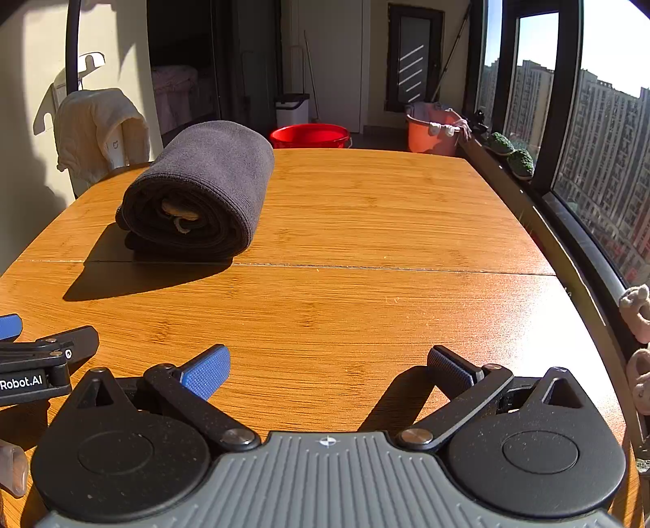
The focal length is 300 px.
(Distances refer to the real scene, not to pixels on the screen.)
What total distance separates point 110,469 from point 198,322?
148mm

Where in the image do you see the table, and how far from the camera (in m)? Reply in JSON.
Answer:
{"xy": [366, 228], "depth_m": 0.257}

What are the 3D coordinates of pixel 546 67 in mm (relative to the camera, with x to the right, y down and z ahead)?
(1106, -1040, 944)

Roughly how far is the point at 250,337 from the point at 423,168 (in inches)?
12.35

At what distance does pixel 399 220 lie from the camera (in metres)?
0.268

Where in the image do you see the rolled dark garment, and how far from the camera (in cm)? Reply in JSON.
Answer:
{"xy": [203, 191], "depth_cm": 18.1}

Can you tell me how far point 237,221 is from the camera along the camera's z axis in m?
0.197

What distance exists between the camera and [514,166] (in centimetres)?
121.0

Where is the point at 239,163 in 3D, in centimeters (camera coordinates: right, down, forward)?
(-6.7, -8.5, 21.8)

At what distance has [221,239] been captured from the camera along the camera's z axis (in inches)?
8.33

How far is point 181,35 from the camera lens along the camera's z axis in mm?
1221

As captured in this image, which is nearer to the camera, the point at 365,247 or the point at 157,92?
the point at 365,247

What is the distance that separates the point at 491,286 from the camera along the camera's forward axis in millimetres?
202

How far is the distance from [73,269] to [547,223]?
130.6 centimetres

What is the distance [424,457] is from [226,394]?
120mm

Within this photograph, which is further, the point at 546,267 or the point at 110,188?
the point at 110,188

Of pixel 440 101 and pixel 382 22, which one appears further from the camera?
pixel 440 101

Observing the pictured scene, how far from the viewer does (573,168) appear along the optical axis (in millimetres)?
875

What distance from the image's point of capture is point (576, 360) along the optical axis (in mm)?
146
